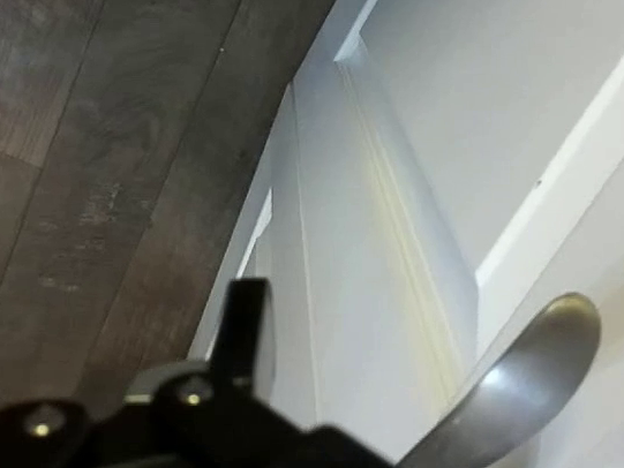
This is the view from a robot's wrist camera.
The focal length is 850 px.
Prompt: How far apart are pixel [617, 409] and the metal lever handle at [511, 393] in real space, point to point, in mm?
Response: approx. 44 mm

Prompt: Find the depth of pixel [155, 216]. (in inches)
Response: approx. 47 in

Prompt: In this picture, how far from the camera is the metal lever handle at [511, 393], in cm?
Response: approx. 20 cm

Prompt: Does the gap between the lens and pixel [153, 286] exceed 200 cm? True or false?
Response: false

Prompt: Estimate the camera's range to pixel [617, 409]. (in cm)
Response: approx. 22 cm

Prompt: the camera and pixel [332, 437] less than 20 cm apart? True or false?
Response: true

